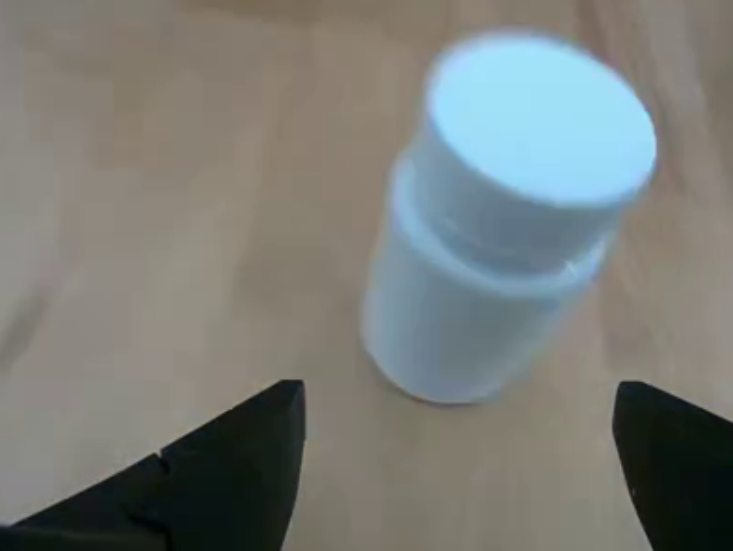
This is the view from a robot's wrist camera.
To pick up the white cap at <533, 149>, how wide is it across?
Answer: 32 mm.
